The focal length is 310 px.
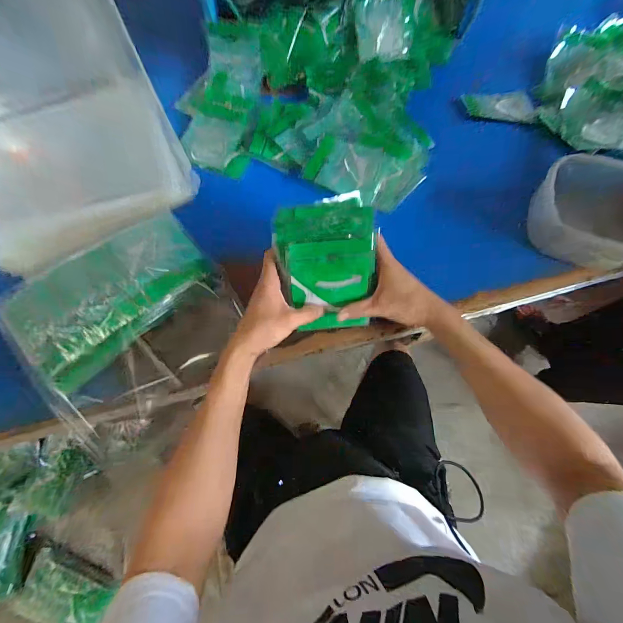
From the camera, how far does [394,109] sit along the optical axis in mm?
596

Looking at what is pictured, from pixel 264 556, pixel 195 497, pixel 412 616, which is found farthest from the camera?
pixel 264 556

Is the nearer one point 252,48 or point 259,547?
point 259,547

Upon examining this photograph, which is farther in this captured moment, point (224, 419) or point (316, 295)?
point (316, 295)

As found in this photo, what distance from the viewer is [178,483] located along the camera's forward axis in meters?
0.332

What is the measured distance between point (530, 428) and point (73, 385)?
21.56 inches

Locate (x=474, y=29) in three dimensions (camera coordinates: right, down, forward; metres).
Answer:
(0.354, -0.615, 0.674)

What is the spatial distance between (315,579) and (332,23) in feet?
2.939

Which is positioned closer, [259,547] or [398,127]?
[259,547]

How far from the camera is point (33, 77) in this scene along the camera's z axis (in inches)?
23.21

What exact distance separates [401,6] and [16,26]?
0.714m

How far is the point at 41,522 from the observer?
0.935m

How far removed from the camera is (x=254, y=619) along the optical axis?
0.924 ft

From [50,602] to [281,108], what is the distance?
1.406 metres

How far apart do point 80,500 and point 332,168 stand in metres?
1.209

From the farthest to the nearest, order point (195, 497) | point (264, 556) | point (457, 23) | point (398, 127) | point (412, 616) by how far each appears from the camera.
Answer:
point (457, 23) > point (398, 127) > point (264, 556) > point (195, 497) > point (412, 616)

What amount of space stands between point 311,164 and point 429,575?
587 millimetres

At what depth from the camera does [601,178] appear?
45.0 cm

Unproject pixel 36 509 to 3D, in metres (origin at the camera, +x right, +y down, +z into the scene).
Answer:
(-0.809, 0.582, 0.923)

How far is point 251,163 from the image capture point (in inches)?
22.41

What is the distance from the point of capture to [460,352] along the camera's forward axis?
1.252ft

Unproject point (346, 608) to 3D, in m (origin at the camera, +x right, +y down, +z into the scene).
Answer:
(0.029, 0.245, 0.257)

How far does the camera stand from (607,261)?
1.528ft
